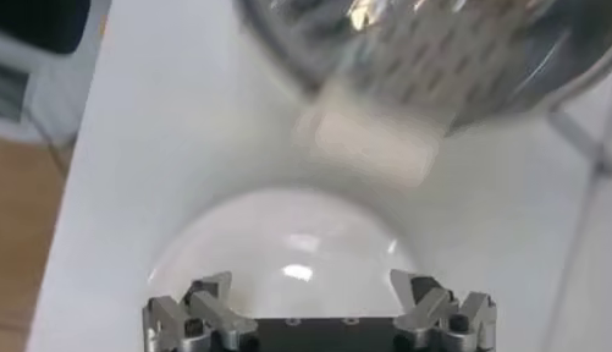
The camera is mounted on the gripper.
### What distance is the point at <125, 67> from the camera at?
16.4 inches.

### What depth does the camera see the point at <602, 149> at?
20.2 inches.

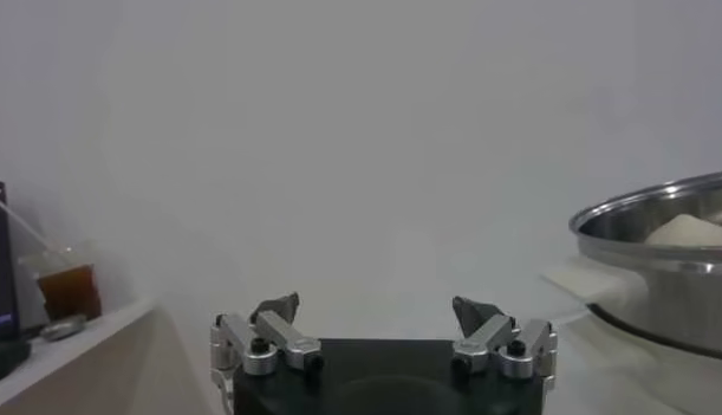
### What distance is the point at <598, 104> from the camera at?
24.7 inches.

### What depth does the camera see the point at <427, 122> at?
24.8 inches.

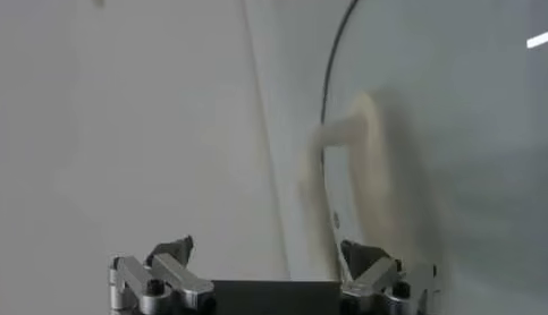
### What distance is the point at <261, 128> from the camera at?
23.8 inches.

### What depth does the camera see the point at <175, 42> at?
23.4 inches.

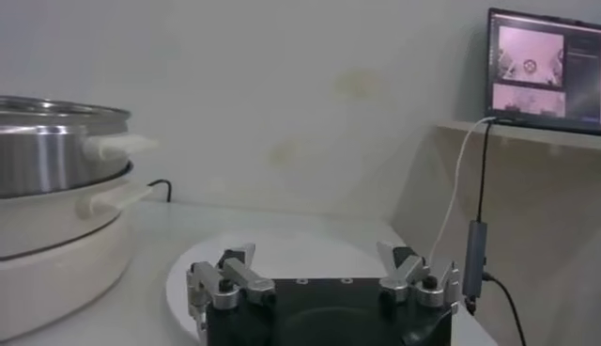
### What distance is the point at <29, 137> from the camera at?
10.8 inches.

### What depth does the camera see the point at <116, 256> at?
15.4 inches.

